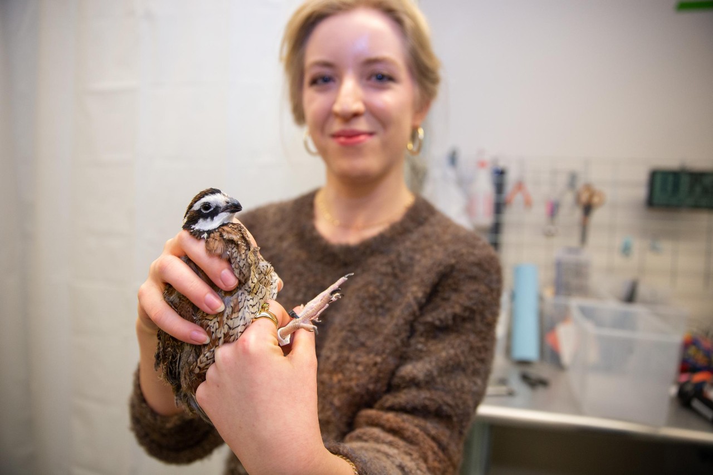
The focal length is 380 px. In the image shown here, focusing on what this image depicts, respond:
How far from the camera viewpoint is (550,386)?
125 cm

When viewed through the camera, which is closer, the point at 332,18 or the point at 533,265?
the point at 332,18

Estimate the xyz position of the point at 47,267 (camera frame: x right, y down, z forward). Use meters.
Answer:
(-0.49, 0.05, 0.61)

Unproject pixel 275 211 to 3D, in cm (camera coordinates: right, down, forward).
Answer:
(-15, -5, 71)

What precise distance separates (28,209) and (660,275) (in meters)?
1.81

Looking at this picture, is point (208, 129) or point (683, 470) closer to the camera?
point (208, 129)

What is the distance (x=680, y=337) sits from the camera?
3.42 ft

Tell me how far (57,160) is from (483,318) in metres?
0.73

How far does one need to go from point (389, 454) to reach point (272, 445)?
0.73 feet

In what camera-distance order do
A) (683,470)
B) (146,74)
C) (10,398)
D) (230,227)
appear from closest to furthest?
(230,227)
(146,74)
(10,398)
(683,470)

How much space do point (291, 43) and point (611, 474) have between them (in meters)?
1.94

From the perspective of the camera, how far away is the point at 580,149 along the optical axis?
54.4 inches

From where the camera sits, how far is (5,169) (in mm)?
617

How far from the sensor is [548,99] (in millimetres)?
1348

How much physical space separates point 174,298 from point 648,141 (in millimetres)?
1468

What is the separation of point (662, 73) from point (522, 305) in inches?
32.7

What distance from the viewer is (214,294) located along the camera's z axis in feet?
1.15

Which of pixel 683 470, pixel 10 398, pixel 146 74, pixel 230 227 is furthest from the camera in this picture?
pixel 683 470

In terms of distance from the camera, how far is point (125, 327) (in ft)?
1.76

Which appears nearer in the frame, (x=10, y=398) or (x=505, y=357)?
(x=10, y=398)

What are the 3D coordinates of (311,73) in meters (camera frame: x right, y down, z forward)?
(-0.07, -0.24, 0.56)

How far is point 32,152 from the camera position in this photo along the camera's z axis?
2.01 feet

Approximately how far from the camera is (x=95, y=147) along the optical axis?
0.54 meters
